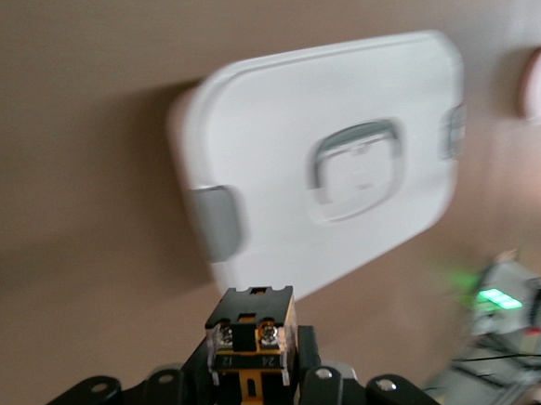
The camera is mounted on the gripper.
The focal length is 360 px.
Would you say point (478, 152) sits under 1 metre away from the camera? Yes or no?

yes

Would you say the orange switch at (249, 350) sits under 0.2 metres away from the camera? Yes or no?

yes

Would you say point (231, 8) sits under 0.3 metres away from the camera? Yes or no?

no

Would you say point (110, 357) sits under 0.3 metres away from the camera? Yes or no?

no

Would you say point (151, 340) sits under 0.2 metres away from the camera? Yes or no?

no

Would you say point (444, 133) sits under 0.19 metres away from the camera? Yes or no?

no

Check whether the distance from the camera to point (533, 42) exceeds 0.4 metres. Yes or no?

yes

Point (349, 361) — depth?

0.704 metres

